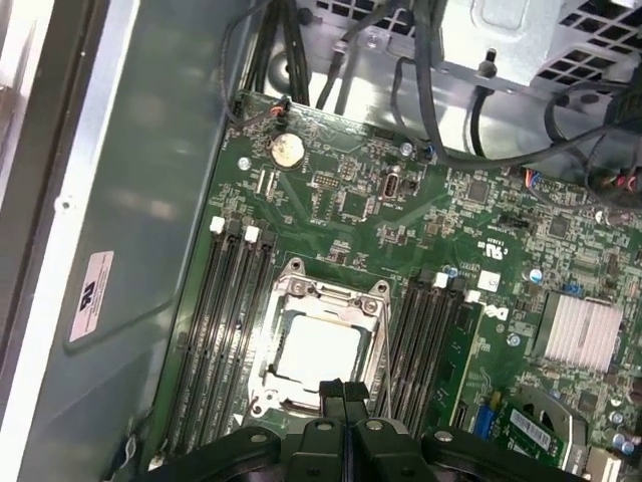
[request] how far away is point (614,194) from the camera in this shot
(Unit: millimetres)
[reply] It's 252 mm away.
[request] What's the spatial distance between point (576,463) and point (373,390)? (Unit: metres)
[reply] Straight line: 0.110 m.
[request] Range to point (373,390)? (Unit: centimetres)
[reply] Estimated at 25.1 cm.
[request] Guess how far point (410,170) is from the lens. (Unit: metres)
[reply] I'd say 0.250 m.
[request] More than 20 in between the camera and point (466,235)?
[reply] No.
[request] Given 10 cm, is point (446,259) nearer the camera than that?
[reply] No.
